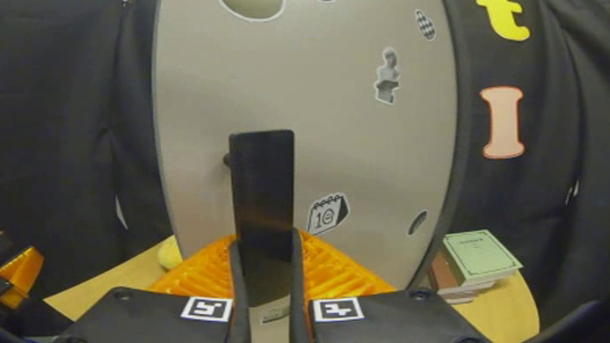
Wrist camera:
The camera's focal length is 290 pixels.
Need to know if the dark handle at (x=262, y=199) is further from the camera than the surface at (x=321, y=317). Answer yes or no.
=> Yes
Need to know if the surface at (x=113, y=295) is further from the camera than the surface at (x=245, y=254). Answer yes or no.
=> No
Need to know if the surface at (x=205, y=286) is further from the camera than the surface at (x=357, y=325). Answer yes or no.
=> Yes
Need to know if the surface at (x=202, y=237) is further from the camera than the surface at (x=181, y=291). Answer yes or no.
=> Yes
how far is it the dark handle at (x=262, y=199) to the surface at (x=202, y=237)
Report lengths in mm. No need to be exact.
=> Approx. 43 mm
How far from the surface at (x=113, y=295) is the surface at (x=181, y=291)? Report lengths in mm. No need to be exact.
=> Approx. 25 mm
